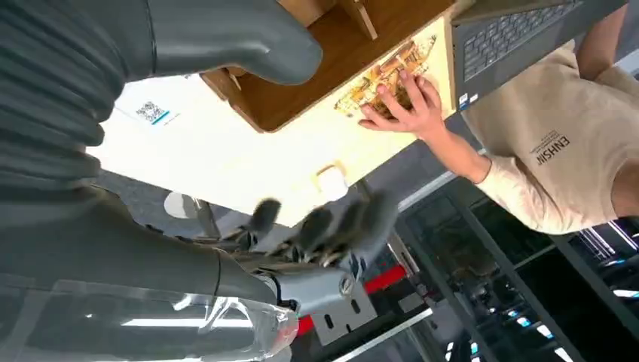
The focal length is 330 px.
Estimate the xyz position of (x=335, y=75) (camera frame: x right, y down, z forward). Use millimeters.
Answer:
(11, -74, 225)

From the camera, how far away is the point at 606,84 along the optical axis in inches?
31.54

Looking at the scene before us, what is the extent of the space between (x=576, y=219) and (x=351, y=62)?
31.95 inches

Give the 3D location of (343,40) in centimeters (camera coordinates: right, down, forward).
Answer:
(1.6, -10.1, 23.0)

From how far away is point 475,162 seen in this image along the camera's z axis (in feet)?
2.342

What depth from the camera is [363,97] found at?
47.8 cm

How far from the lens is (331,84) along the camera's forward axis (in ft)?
0.737

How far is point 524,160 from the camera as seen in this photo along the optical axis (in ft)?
2.645

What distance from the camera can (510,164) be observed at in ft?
2.545

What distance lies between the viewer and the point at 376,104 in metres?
0.511

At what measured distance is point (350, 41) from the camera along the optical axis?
228 millimetres

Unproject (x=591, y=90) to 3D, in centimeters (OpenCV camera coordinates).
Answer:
(64.6, -22.2, 76.8)

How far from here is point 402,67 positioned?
1.501 feet
